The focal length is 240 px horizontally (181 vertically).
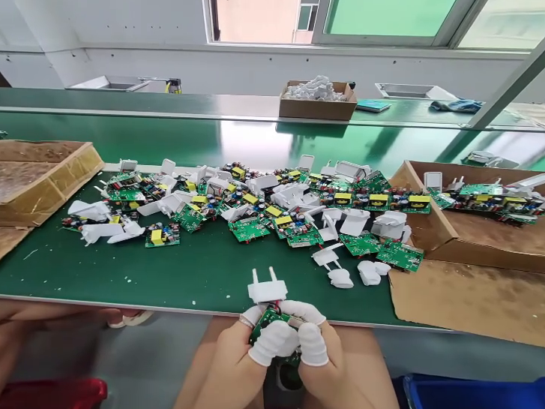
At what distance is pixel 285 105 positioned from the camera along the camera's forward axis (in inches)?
33.89

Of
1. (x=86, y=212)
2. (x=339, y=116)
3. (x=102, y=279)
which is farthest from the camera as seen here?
(x=339, y=116)

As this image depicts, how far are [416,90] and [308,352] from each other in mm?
1710

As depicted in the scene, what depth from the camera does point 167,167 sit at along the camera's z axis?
18.43 inches

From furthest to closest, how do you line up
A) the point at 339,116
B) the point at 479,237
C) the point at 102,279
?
the point at 339,116, the point at 479,237, the point at 102,279

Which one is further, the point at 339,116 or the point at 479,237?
the point at 339,116

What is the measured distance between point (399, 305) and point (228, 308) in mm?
206

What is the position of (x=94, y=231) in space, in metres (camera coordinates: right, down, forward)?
(-0.266, 0.053, 0.320)

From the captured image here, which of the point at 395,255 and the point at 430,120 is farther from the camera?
the point at 430,120

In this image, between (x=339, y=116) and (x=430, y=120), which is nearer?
(x=339, y=116)

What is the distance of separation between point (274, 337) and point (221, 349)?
0.049 metres

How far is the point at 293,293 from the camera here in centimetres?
28.9

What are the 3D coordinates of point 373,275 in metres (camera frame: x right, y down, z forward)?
(0.127, 0.121, 0.305)

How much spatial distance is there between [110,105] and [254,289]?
1880 millimetres

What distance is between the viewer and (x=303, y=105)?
2.829 ft

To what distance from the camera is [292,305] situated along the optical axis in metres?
0.200

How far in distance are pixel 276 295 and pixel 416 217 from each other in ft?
0.961

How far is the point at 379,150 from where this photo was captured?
2.798m

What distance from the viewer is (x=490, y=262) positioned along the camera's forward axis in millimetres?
349

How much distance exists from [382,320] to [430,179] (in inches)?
13.51

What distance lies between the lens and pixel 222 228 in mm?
375

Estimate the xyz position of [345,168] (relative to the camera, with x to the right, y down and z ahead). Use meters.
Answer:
(0.123, -0.079, 0.432)

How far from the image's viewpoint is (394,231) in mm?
368
